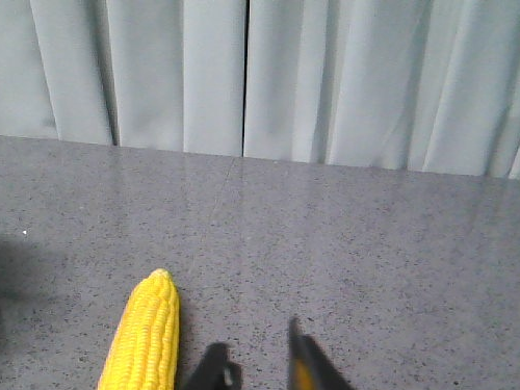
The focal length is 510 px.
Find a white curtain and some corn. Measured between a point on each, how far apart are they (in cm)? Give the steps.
White curtain: pixel (256, 73), depth ≈ 70.4 cm
Corn: pixel (139, 359), depth ≈ 34.4 cm
Difference across the image ≈ 31.7 cm
Depth difference = 70.4 − 34.4 = 36.0 cm
Distance = √(difference across the image² + depth difference²) = √(31.7² + 36.0²) = 48.0 cm
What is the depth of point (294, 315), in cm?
46.5
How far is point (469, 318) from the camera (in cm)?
47.3
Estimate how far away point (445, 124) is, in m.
0.719
